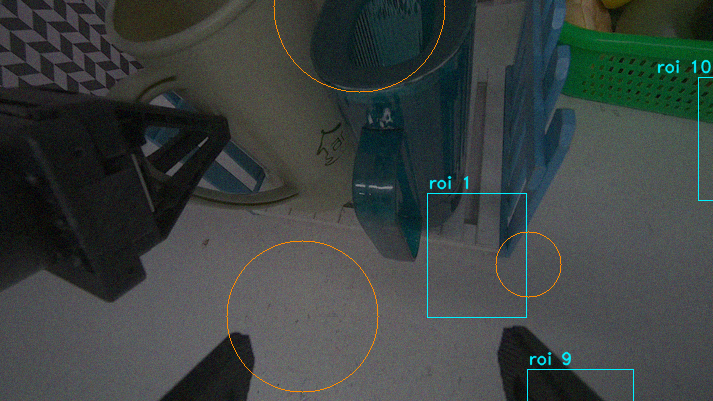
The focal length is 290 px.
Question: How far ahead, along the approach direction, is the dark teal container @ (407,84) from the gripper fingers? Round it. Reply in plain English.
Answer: Still 8 centimeters.

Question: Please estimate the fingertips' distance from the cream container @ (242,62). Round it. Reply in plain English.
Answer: I estimate 14 centimeters.

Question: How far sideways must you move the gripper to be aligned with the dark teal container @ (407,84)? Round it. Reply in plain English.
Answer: My estimate is 2 centimeters to the right.

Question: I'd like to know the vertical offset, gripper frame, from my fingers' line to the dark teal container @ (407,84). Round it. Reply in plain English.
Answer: 6 centimeters up relative to the gripper axis.

